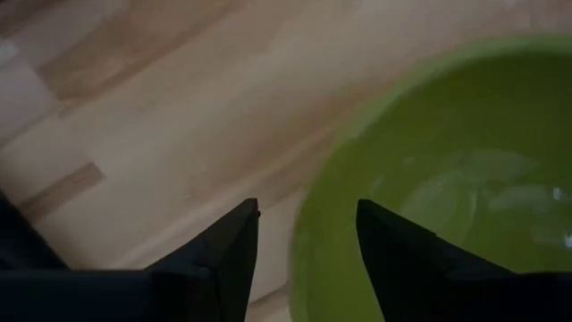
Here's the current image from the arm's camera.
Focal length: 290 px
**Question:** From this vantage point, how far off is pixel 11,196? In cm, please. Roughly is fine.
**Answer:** That's 17 cm.

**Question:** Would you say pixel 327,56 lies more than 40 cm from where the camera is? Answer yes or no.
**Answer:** No

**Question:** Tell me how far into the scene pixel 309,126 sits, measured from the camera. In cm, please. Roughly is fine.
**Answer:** Its depth is about 19 cm.

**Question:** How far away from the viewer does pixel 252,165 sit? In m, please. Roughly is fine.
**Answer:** Approximately 0.19 m.

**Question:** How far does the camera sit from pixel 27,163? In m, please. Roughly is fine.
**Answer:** 0.17 m from the camera.

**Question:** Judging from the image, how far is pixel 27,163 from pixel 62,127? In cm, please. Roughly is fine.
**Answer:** It comes to 3 cm.

